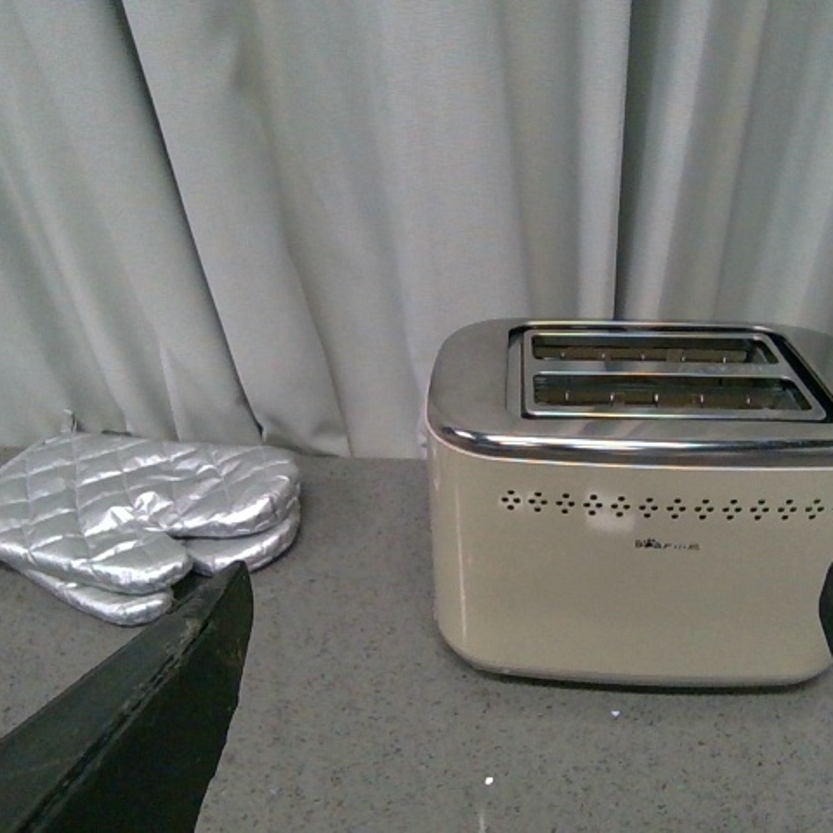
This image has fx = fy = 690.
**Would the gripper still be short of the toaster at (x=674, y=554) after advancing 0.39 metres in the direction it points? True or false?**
false

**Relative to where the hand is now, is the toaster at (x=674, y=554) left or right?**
right

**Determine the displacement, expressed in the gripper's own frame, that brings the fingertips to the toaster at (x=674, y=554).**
0.095 metres to the right; 0.158 metres down; 0.190 metres forward

